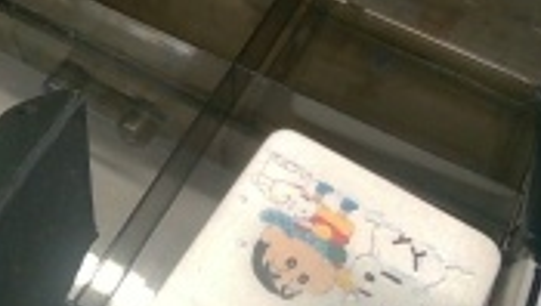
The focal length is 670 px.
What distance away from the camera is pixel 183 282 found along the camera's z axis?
5.46 inches

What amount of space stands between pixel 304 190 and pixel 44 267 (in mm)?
77

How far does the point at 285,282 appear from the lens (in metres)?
0.140

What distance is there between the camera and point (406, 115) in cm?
20.3

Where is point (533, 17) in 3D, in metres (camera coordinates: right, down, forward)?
(0.046, -0.024, 0.117)

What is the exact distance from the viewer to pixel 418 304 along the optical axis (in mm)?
139

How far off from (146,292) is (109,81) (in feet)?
0.221

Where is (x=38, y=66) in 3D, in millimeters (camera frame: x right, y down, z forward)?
(-74, -28, 210)

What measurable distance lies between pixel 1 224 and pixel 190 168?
129 mm

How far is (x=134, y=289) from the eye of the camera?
0.591 ft

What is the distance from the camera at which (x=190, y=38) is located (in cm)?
21.3

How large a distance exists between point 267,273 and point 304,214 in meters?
0.015

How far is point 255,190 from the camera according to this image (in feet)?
0.490

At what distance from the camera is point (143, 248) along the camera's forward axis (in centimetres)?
18.5

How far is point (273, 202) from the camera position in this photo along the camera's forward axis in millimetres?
148

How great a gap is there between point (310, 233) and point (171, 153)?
2.69 inches

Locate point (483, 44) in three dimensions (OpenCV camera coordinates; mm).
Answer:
(40, -21, 128)

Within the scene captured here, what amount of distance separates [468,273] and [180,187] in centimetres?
8.5
